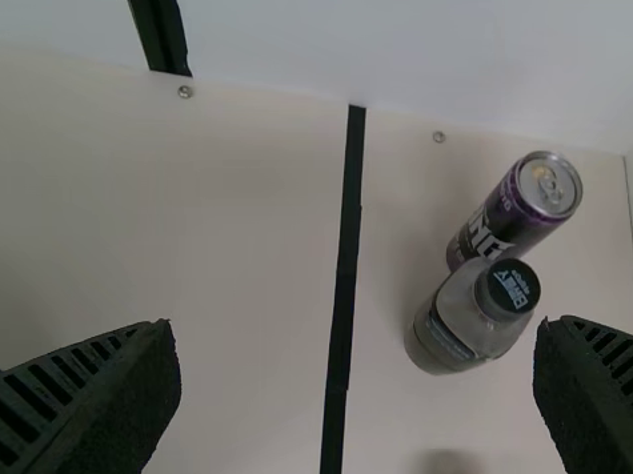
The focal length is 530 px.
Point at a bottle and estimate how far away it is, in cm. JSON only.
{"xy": [475, 318], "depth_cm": 35.2}
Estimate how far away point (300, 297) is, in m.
0.468
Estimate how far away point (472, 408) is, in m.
0.475
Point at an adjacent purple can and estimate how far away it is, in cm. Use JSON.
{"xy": [540, 193], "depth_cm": 37.8}
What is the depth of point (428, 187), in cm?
53.3
